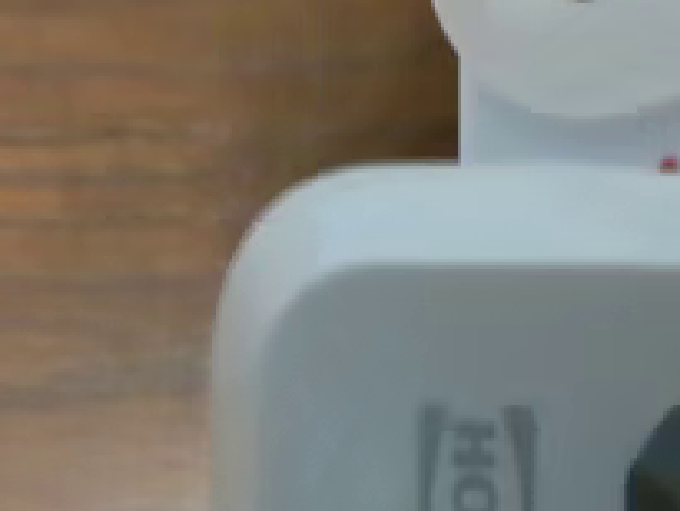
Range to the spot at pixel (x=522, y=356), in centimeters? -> That's 7.6 cm.
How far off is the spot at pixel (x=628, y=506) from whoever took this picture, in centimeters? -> About 7.0 cm.
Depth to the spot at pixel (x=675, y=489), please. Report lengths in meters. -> I'd say 0.063 m.
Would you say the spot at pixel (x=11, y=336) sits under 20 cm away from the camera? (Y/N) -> Y
